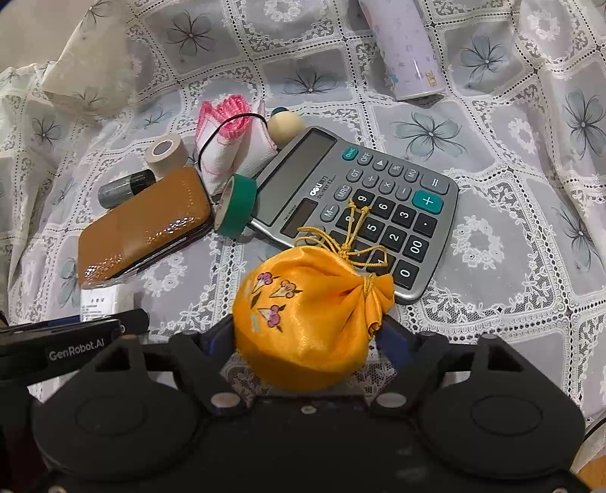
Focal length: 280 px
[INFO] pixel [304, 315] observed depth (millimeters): 114
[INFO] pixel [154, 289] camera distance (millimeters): 202
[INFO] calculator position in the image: [394, 237]
